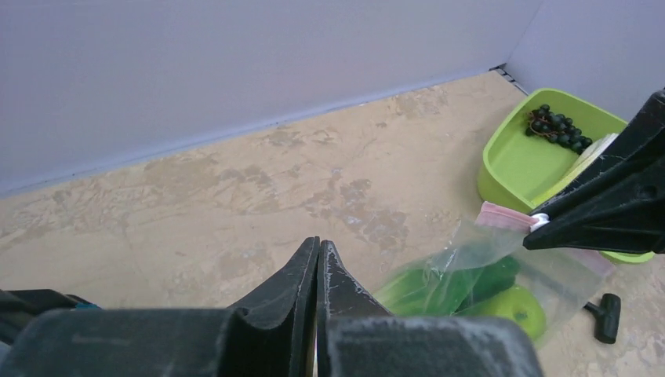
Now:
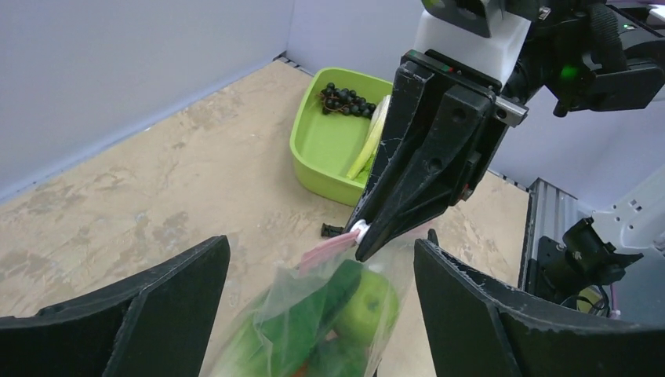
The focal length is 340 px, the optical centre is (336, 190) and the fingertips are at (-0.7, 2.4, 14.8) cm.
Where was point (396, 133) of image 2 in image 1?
[620, 152]
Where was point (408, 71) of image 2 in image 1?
[663, 97]
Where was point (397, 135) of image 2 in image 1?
[620, 154]
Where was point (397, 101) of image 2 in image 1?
[639, 122]
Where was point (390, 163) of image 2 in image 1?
[599, 176]
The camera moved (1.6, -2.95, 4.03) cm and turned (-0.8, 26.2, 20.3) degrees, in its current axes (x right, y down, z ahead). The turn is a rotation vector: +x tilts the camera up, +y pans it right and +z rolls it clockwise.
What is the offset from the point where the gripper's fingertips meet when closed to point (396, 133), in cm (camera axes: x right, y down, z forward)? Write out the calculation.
Match in image 1: (620, 152)
Lens distortion: small
Without the rotation = (620, 152) rotated by (0.8, -26.2, -20.3) degrees = (398, 102)
Parallax in y = 102 − 133 = -31 px
Pixels from centre = 102 − 190 = -88 px
Depth = (focal length × move down − pixels from centre × move ahead) / parallax = (340 × (-2.95) − (-88) × 4.03) / (-31) = (-1003 − (-354.64)) / (-31) = -648.36 / (-31) = 20.9 cm
Right of the camera = (x − centre x) × depth / focal length = (396 − 336) × 20.9 / 340 = 3.7 cm
Down from the camera = (y − centre y) × depth / focal length = (133 − 190) × 20.9 / 340 = -3.5 cm
Offset = (right, down, depth) − fingertips = (3.7, -3.5, 20.9) − (-0.7, 2.4, 14.8) = (4.4, -5.9, 6.1) cm
Between the fingers? no
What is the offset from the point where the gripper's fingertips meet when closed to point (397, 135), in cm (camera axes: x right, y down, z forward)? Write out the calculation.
Match in image 1: (620, 154)
Lens distortion: small
Without the rotation = (620, 154) rotated by (0.8, -26.2, -20.3) degrees = (399, 104)
Parallax in y = 104 − 135 = -31 px
Pixels from centre = 104 − 190 = -86 px
Depth = (focal length × move down − pixels from centre × move ahead) / parallax = (340 × (-2.95) − (-86) × 4.03) / (-31) = (-1003 − (-346.58)) / (-31) = -656.42 / (-31) = 21.2 cm
Right of the camera = (x − centre x) × depth / focal length = (397 − 336) × 21.2 / 340 = 3.8 cm
Down from the camera = (y − centre y) × depth / focal length = (135 − 190) × 21.2 / 340 = -3.4 cm
Offset = (right, down, depth) − fingertips = (3.8, -3.4, 21.2) − (-0.7, 2.4, 14.8) = (4.5, -5.8, 6.4) cm
Between the fingers? no
